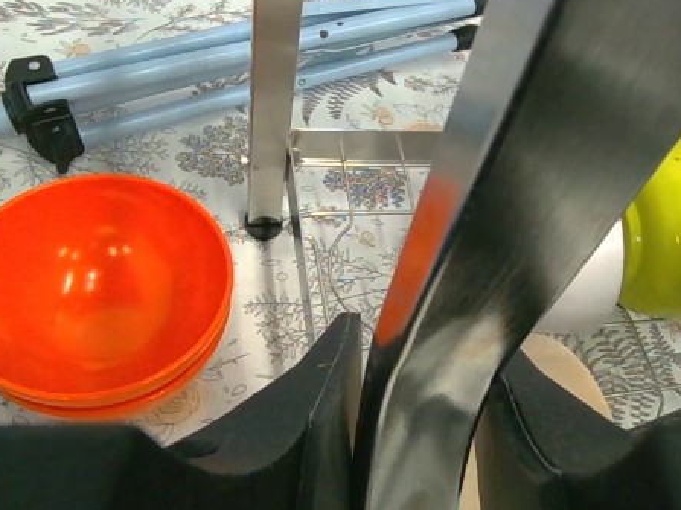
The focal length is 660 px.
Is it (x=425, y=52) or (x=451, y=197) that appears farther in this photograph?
(x=425, y=52)

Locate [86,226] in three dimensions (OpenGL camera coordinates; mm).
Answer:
(-116, 14, -323)

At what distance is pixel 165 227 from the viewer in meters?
0.33

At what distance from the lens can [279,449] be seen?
7.4 cm

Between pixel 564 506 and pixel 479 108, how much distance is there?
3.7cm

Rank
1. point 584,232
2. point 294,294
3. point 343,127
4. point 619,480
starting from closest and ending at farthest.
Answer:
point 619,480 < point 584,232 < point 294,294 < point 343,127

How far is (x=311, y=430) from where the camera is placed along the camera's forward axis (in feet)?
0.27

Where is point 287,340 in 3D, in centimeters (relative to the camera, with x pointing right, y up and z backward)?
(-2.8, -4.8, -37.8)

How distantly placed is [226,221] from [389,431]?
1.094ft

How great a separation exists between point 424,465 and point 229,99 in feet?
1.27

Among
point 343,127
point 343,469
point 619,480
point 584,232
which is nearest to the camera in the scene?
point 619,480

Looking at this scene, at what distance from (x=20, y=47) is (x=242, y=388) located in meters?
0.29

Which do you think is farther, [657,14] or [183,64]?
[183,64]

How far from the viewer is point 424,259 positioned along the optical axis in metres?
0.08

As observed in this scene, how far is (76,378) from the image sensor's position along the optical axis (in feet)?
0.98

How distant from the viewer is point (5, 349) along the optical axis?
288mm

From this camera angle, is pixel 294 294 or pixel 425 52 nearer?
pixel 294 294

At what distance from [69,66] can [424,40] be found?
24.4 centimetres

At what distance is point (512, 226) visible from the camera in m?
0.07

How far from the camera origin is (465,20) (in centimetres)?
50.5

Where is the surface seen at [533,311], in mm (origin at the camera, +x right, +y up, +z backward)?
(24, -7, -79)

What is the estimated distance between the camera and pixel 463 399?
9.1cm

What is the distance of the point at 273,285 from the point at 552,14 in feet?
1.16
